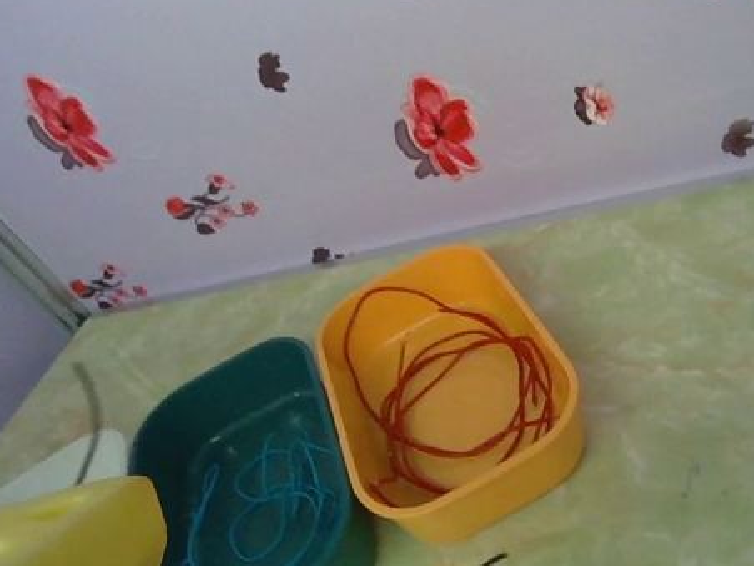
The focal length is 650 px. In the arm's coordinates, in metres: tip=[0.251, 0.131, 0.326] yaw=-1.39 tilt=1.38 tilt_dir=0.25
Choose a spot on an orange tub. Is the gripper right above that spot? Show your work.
Orange tub: pixel (492, 501)
Going straight down, the gripper lands: below the image
Error right in the image ≈ -0.092 m
Error up in the image ≈ 0.184 m
Image right, in the arm's axes = (cos(yaw), sin(yaw)) = (cos(-1.39), sin(-1.39)) = (0.180, -0.984)
Image up, in the arm's axes = (-sin(yaw), cos(yaw)) = (0.984, 0.180)
Move = error right × image right + error up × image up = -0.092 × (0.180, -0.984) + 0.184 × (0.984, 0.180) = (0.164, 0.124) m
Goal = tip + move = (0.251, 0.131) + (0.164, 0.124) = (0.415, 0.255) m
Length of the move = √(0.164² + 0.124²) = 0.206 m
Lined up (within 0.02 m)? 0.206 ≥ 0.02, so no
